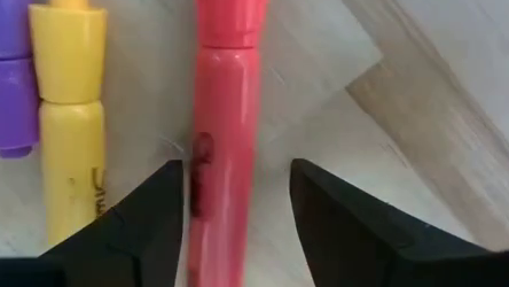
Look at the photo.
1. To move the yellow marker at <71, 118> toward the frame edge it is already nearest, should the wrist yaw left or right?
Right
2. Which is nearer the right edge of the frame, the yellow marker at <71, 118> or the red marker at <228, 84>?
The red marker
